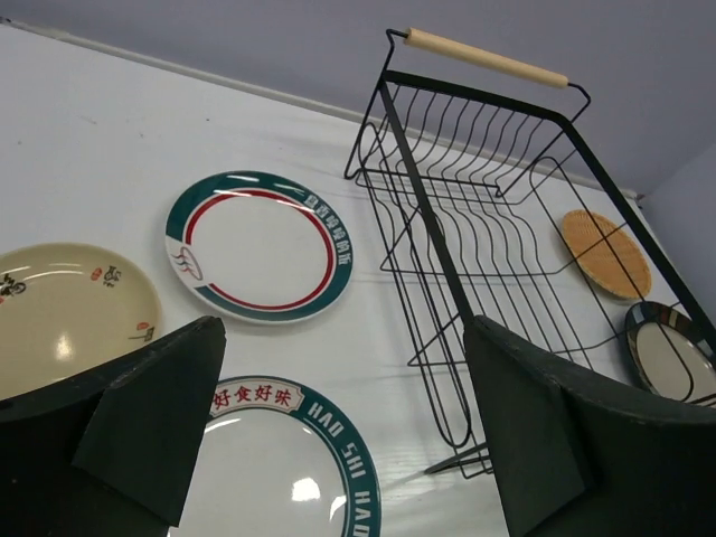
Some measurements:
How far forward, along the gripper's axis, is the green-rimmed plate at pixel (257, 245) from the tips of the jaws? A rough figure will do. 10 inches.
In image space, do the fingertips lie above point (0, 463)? Yes.
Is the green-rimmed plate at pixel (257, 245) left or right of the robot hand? Left.
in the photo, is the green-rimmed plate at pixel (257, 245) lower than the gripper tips No.
